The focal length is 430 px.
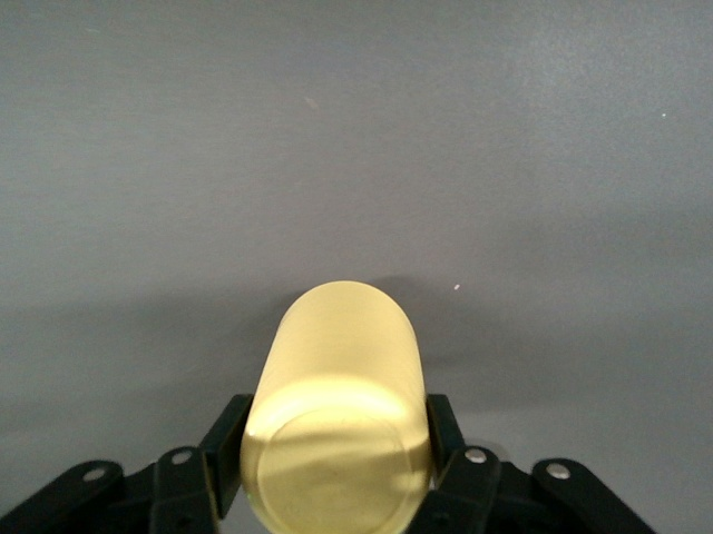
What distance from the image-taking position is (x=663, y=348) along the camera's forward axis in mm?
246

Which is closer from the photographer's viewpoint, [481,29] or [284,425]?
[284,425]

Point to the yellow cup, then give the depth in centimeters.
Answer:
(335, 379), 12.0 centimeters

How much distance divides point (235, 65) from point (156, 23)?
0.044 metres

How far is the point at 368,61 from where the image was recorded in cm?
21.8

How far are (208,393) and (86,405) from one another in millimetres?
76

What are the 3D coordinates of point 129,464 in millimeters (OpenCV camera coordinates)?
(-143, 122, 265)

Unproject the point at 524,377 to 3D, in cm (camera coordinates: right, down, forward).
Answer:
(9.6, 6.4, 25.0)

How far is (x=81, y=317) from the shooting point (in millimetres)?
247

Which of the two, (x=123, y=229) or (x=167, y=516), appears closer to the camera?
(x=167, y=516)

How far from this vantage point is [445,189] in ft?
0.753

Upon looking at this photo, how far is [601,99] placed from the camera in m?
0.220

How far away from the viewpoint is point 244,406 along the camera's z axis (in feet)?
0.484

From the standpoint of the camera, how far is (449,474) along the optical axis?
0.106 m

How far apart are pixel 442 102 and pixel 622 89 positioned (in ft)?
0.301

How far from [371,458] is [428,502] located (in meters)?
0.032

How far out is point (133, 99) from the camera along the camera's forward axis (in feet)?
0.732

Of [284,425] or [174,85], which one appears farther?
[174,85]
